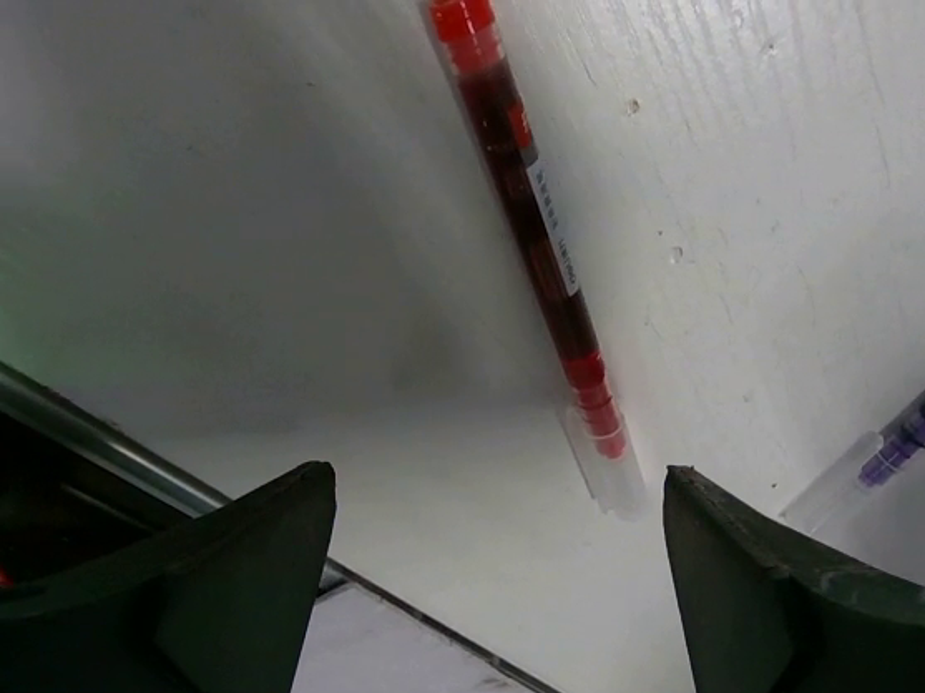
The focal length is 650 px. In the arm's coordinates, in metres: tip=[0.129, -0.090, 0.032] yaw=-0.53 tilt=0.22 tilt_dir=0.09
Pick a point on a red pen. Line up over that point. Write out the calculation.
Red pen: pixel (467, 32)
Spot straight below the gripper: (481, 408)
Gap right in the image ≈ 0.001 m
Gap up in the image ≈ 0.087 m
Image right, in the arm's axes = (cos(yaw), sin(yaw)) = (cos(-0.53), sin(-0.53)) = (0.863, -0.506)
Image up, in the arm's axes = (-sin(yaw), cos(yaw)) = (0.506, 0.863)
Move = gap right × image right + gap up × image up = 0.001 × (0.863, -0.506) + 0.087 × (0.506, 0.863) = (0.045, 0.075) m
Goal = tip + move = (0.129, -0.090) + (0.045, 0.075) = (0.174, -0.015) m
Length of the move = √(0.045² + 0.075²) = 0.087 m
Lined up before moving (within 0.02 m)? 0.087 ≥ 0.02, so no
